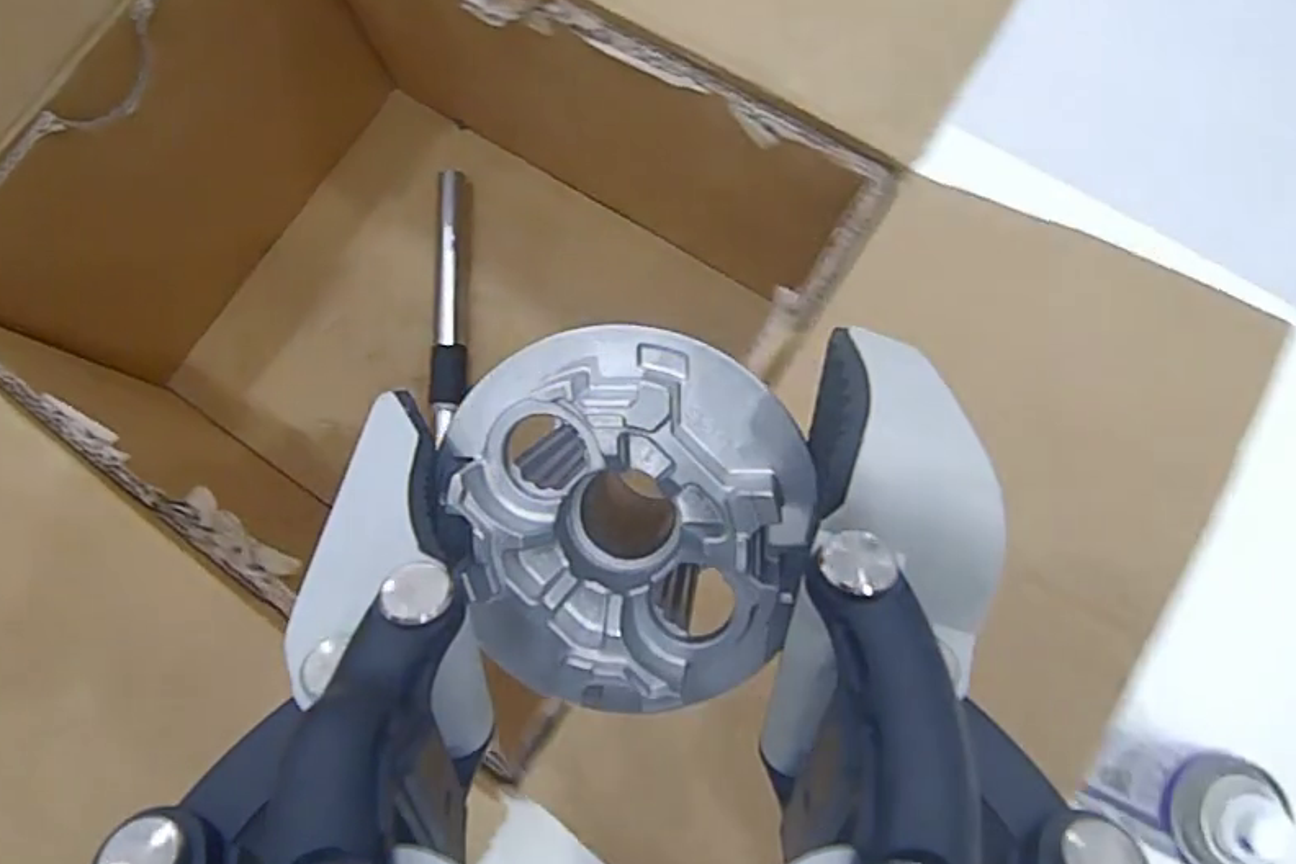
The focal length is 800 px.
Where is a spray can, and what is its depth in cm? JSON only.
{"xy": [1210, 810], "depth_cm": 27.2}
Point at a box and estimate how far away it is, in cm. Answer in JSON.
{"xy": [133, 90], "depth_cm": 34.1}
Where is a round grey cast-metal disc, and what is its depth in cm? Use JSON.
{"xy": [686, 457], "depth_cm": 11.7}
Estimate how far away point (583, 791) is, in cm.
23.1
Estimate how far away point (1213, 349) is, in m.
0.238
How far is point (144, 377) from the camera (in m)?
0.423
